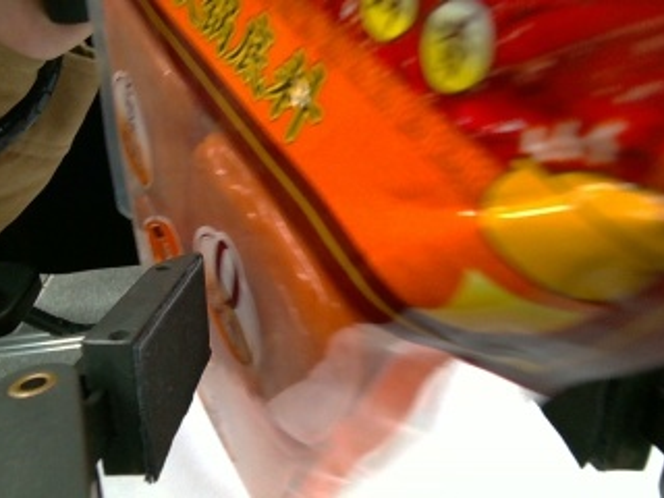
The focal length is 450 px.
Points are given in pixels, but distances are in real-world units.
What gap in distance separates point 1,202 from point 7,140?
0.051 metres

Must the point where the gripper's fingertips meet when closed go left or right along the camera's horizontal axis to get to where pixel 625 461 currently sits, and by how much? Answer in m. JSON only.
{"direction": "right", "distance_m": 0.046}

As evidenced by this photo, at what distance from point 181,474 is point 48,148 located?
198 millimetres

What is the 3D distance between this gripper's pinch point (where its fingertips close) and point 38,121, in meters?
0.223

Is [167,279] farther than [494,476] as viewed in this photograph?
No

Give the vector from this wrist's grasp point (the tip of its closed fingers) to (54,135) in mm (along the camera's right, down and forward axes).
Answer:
(-165, -72, 141)

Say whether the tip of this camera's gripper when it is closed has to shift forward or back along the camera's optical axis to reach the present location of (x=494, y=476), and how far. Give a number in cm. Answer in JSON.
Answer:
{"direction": "forward", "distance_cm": 11.1}

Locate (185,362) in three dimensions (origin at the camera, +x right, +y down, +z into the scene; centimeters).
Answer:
(-2.9, 2.3, 9.0)

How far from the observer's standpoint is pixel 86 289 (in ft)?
4.766

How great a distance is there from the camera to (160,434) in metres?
0.076

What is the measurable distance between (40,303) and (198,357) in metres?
1.578

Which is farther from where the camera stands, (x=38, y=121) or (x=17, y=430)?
(x=38, y=121)

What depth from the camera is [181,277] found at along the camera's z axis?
0.092 metres

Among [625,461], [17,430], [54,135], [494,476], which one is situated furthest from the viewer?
[54,135]

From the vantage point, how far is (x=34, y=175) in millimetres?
262

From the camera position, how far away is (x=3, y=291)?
1.105 ft

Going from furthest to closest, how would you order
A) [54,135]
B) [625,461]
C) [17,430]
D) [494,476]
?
[54,135] → [494,476] → [625,461] → [17,430]

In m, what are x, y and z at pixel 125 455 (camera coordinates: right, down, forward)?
(-0.033, 0.033, 0.071)

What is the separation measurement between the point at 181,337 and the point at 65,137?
23.1 cm

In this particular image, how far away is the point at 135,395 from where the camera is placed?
0.070m

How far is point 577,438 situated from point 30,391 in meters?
0.091

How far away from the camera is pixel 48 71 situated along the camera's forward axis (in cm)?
22.8

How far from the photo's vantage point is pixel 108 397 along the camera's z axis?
7.0 cm

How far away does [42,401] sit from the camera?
6.1 cm

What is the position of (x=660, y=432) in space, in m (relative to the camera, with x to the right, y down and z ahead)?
(0.053, 0.030, 0.075)

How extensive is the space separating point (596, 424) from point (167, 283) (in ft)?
0.269
